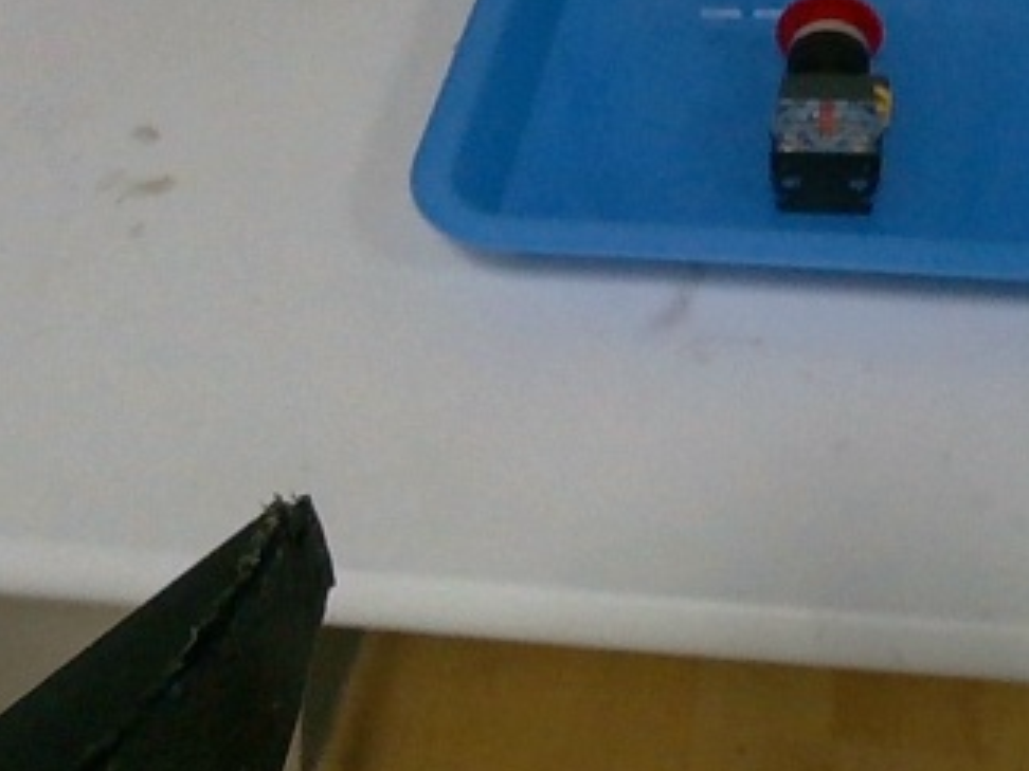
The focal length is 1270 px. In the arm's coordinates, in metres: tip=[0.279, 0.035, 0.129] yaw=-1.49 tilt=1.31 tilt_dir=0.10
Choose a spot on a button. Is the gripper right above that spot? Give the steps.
Button: pixel (830, 99)
Spot straight below the gripper: below the picture
Error right in the picture ~ 0.024 m
Error up in the picture ~ 0.277 m
Picture right, in the arm's axes = (cos(yaw), sin(yaw)) = (cos(-1.49), sin(-1.49)) = (0.081, -0.997)
Picture up, in the arm's axes = (-sin(yaw), cos(yaw)) = (0.997, 0.081)
Move = error right * picture right + error up * picture up = 0.024 * (0.081, -0.997) + 0.277 * (0.997, 0.081) = (0.278, -0.001) m
Goal = tip + move = (0.279, 0.035) + (0.278, -0.001) = (0.557, 0.034) m
Distance to move = sqrt(0.278**2 + (-0.001)**2) = 0.278 m
Lined up (within 0.02 m)? 0.278 >= 0.02, so no
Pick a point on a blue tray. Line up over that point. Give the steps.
Blue tray: pixel (582, 106)
Spot straight below the gripper: below the picture
Error right in the picture ~ -0.064 m
Error up in the picture ~ 0.314 m
Picture right, in the arm's axes = (cos(yaw), sin(yaw)) = (cos(-1.49), sin(-1.49)) = (0.081, -0.997)
Picture up, in the arm's axes = (-sin(yaw), cos(yaw)) = (0.997, 0.081)
Move = error right * picture right + error up * picture up = -0.064 * (0.081, -0.997) + 0.314 * (0.997, 0.081) = (0.308, 0.089) m
Goal = tip + move = (0.279, 0.035) + (0.308, 0.089) = (0.587, 0.124) m
Distance to move = sqrt(0.308**2 + 0.089**2) = 0.321 m
Lined up already (within 0.02 m)? 0.321 >= 0.02, so no
